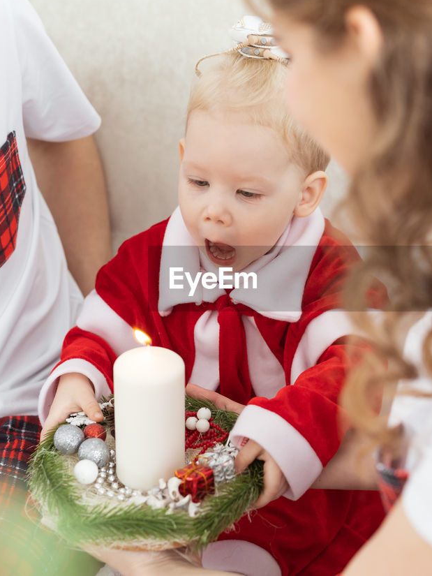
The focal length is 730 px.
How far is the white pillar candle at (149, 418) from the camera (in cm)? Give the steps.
Edge pixels: (150, 345), (149, 490)
Real span: about 16.5 cm
Span in pixels = sqrt((150 - 149)^2 + (490 - 345)^2) = 145 px
Distance from the camera = focal length * real span / span in pixels = 730 * 16.5 / 145 = 83.1 cm
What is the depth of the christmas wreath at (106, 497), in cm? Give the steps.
Edge pixels: (27, 473), (262, 473)
Real span: about 26.8 cm
Span in pixels = 262 - 27 = 235 px
Distance from the camera = focal length * real span / span in pixels = 730 * 26.8 / 235 = 83.3 cm
